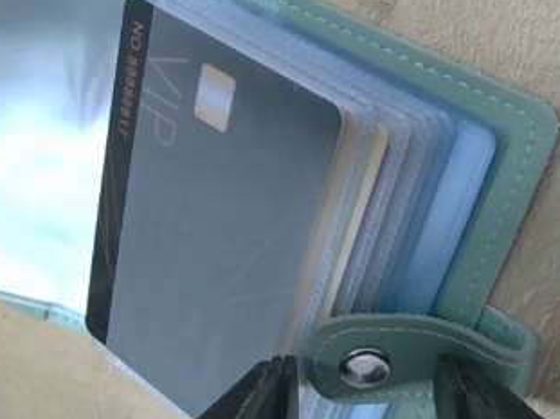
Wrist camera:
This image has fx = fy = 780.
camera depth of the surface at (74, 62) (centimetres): 17.7
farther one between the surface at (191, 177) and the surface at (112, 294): surface at (112, 294)
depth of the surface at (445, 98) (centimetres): 13.7
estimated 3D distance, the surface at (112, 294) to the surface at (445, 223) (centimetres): 8.4
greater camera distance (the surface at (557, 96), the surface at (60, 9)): surface at (60, 9)
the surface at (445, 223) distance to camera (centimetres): 14.1
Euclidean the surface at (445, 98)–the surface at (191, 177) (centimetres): 5.3
